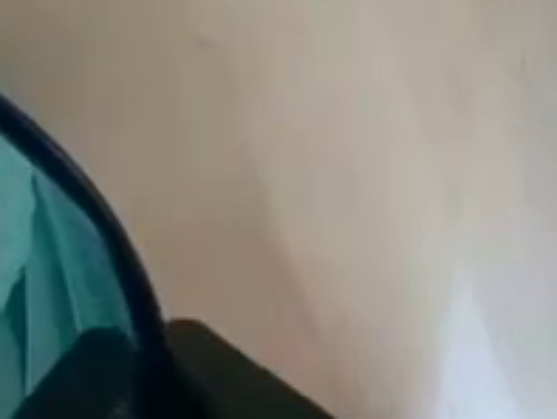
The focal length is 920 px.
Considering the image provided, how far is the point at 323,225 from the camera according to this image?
0.265 meters

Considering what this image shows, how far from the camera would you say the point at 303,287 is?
0.268m

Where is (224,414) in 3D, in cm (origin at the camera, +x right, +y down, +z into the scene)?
(-0.5, 1.8, 8.0)

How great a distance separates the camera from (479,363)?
29.0 centimetres

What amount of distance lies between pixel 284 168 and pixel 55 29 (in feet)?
0.238

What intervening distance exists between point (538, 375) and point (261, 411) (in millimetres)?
230

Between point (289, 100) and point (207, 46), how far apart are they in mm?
27

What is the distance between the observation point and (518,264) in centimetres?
28.4

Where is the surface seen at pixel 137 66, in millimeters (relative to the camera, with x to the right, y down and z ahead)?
(-37, -37, 238)

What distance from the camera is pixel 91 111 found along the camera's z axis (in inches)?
9.35

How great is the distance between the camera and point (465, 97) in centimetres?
26.6

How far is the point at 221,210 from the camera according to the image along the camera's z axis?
25.5 cm

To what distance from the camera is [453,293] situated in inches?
11.08

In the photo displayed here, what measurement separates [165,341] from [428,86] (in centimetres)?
17.7

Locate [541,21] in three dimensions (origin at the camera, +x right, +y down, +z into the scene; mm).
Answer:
(66, -49, 265)

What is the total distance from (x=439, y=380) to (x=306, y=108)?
0.305 ft

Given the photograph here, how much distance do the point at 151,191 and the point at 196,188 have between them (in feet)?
0.040

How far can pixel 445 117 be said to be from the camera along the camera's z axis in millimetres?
266
